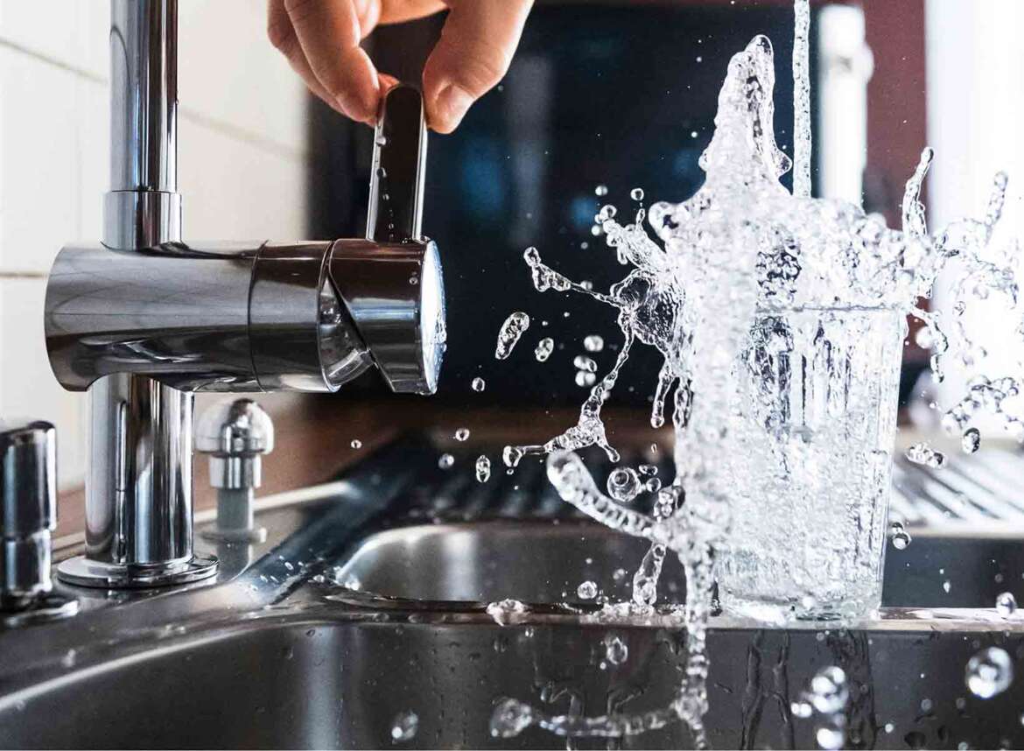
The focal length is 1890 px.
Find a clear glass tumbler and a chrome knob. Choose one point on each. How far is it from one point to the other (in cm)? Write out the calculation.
Clear glass tumbler: pixel (810, 464), depth ≈ 66.3 cm
Chrome knob: pixel (235, 463), depth ≈ 77.3 cm
Gap across the image ≈ 21.8 cm
Depth gap = 77.3 - 66.3 = 11.0 cm
Total distance = √(gap across the image² + depth gap²) = √(21.8² + 11.0²) = 24.4 cm
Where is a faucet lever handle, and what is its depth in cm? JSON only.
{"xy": [397, 168], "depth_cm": 68.1}
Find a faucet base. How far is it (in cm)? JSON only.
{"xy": [133, 574], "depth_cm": 64.8}
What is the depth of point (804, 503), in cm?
66.3
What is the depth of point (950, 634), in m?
0.640
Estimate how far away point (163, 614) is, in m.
0.630
